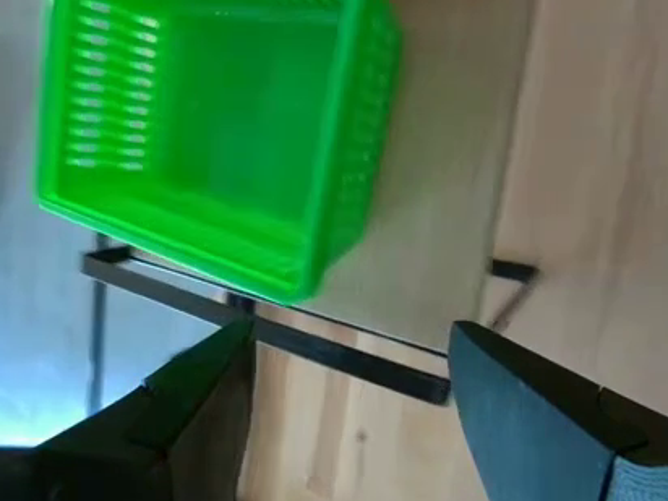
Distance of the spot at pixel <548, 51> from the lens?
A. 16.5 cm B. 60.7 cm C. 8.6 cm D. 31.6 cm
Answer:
D.
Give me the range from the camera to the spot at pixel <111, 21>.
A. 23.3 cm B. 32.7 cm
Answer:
A.
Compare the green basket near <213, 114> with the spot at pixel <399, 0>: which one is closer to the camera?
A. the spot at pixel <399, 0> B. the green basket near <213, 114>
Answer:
A.
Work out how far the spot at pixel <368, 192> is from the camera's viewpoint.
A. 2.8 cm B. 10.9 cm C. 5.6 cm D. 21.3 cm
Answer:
D.
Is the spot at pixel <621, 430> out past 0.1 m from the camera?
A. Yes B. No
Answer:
B.
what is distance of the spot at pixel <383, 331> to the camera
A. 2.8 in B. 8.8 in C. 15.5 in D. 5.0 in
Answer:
B.
